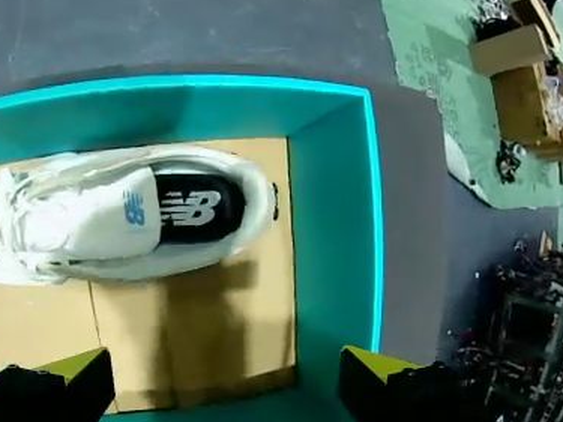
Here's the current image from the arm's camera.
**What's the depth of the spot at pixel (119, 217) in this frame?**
about 7.7 inches

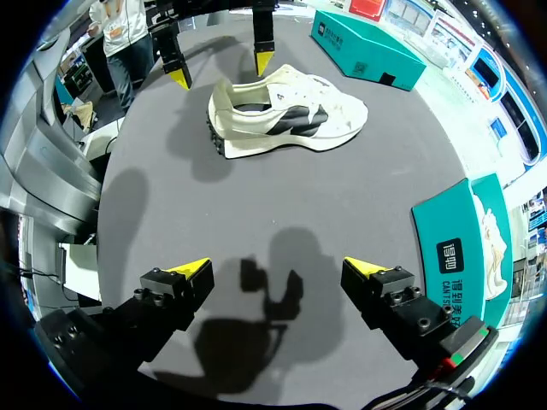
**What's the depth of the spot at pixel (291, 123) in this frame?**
about 9.6 inches

